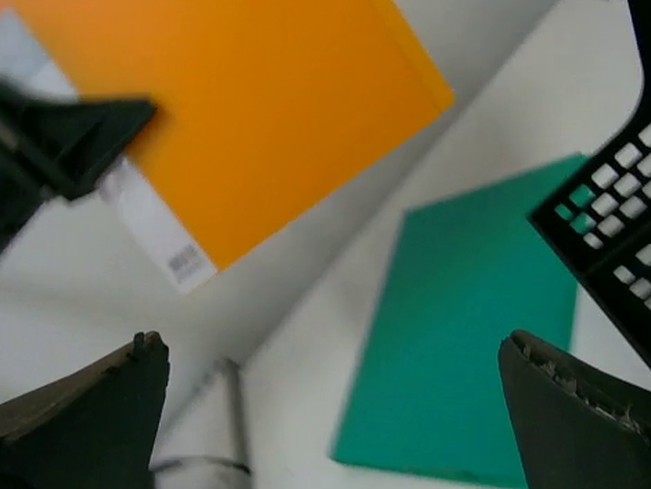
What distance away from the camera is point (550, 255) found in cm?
46.8

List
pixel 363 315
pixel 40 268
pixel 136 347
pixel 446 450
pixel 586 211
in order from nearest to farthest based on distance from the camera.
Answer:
1. pixel 136 347
2. pixel 586 211
3. pixel 446 450
4. pixel 363 315
5. pixel 40 268

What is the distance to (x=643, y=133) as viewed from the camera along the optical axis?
40.2 cm

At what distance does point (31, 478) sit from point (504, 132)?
0.63m

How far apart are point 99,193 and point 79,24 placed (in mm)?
115

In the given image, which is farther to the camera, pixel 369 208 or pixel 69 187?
pixel 369 208

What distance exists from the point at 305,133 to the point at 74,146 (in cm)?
16.0

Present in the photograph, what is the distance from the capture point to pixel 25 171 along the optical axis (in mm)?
379

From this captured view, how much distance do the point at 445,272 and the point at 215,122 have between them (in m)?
0.29

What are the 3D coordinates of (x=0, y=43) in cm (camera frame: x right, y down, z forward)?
(-22.3, -13.8, 37.9)

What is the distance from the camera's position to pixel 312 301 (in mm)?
783

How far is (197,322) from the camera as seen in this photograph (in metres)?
0.90

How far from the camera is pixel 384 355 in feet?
1.85

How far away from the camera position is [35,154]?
37.7 cm

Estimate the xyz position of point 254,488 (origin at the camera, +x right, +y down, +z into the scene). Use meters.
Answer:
(-0.085, 0.292, 0.644)

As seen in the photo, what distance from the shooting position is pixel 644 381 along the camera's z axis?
1.153 feet

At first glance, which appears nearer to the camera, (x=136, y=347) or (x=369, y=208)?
(x=136, y=347)

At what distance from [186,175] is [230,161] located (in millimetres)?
34

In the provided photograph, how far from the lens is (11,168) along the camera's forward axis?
378 millimetres

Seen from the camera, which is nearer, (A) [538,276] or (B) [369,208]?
(A) [538,276]

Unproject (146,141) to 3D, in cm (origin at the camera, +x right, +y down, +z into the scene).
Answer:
(-12.5, -7.1, 38.5)

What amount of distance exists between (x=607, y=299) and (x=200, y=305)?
26.06 inches

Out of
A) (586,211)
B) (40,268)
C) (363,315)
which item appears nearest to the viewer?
(586,211)
